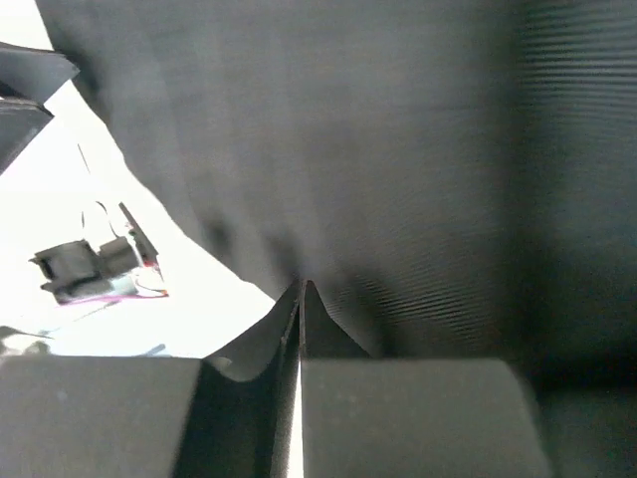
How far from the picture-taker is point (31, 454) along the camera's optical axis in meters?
0.03

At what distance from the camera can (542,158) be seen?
80 mm

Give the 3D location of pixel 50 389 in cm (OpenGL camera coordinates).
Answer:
(-2.3, -1.2, -3.2)

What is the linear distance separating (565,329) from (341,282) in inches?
2.76

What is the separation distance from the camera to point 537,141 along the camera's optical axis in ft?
0.26

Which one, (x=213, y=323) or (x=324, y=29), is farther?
(x=213, y=323)

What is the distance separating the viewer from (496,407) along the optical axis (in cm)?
3.2

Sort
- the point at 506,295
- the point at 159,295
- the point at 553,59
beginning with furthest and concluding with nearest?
1. the point at 159,295
2. the point at 506,295
3. the point at 553,59

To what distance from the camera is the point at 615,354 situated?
0.08 metres

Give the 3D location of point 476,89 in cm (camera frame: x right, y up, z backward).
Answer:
(3.3, 3.3, -8.3)

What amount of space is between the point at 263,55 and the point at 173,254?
1.329 feet

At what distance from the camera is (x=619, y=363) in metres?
0.08

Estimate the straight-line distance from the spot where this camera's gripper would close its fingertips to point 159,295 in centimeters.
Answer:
58.3

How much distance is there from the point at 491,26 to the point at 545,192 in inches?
1.39

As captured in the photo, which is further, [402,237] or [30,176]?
[30,176]

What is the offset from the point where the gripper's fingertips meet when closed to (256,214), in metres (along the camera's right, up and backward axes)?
(-0.022, 0.029, -0.018)

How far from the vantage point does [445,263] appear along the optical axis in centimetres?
10.3

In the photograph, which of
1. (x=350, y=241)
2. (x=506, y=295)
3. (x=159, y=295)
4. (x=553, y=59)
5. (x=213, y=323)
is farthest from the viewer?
(x=159, y=295)

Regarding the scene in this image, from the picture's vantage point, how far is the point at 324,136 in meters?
0.12

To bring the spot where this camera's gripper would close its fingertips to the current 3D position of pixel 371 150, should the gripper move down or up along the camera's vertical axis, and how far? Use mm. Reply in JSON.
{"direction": "up", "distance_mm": 43}

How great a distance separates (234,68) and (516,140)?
0.11 m

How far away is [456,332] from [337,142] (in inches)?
2.53

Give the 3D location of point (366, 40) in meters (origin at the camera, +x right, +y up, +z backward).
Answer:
(0.011, 0.052, -0.098)

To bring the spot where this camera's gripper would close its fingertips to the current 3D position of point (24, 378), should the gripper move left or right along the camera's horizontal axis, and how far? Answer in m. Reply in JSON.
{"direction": "left", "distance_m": 0.019}

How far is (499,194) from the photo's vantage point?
87 mm
